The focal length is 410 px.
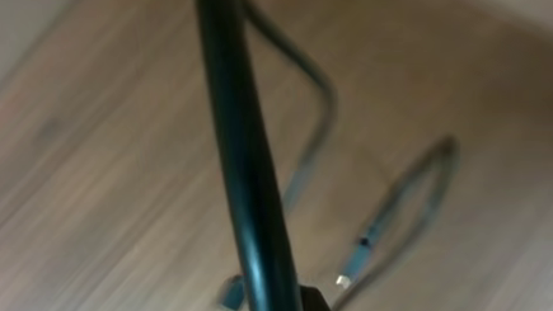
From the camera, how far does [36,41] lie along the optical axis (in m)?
0.459

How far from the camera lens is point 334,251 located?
332 mm

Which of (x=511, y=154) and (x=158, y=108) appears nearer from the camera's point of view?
(x=511, y=154)

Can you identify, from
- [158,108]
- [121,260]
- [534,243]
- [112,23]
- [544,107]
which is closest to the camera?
[534,243]

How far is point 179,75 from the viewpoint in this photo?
1.335ft

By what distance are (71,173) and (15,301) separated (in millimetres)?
126

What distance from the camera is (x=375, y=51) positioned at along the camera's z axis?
367 mm

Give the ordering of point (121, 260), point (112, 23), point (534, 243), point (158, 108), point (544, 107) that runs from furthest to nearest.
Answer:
point (112, 23) → point (158, 108) → point (121, 260) → point (544, 107) → point (534, 243)

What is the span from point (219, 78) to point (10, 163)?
1.474 feet

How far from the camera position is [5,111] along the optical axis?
0.444 m

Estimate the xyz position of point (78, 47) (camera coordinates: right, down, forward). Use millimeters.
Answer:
(-210, -115, 444)

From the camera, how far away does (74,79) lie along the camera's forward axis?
43.5cm

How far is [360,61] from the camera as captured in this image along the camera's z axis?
0.368 m

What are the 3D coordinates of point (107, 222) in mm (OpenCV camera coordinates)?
(-155, 62, 385)

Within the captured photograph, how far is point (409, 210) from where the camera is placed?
327 millimetres

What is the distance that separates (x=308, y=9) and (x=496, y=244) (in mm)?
264

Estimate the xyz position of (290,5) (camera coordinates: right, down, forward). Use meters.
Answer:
(0.014, -0.145, 0.399)

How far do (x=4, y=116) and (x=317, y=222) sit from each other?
0.350m

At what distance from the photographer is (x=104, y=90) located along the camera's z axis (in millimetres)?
422

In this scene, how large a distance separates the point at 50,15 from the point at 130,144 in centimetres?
18.7

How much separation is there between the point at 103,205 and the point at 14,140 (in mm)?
131

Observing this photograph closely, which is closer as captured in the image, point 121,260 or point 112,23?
point 121,260

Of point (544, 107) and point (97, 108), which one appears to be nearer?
point (544, 107)
